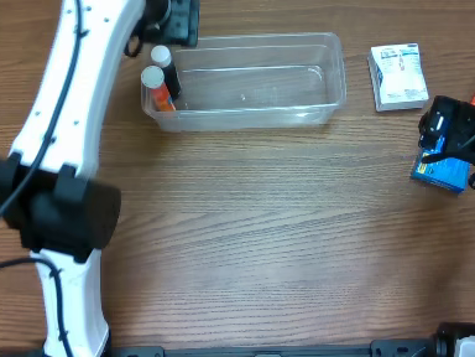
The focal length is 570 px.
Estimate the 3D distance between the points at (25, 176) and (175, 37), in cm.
24.7
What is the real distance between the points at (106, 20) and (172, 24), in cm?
19.6
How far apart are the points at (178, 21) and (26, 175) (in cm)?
26.2
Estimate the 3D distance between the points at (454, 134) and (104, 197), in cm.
40.5
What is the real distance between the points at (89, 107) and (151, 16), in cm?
17.8
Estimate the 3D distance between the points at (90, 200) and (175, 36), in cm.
26.7
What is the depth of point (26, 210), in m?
0.520
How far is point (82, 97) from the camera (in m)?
0.477
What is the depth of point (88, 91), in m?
0.479
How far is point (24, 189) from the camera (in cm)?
52.4
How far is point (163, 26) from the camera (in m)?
0.672
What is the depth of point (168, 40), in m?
0.681
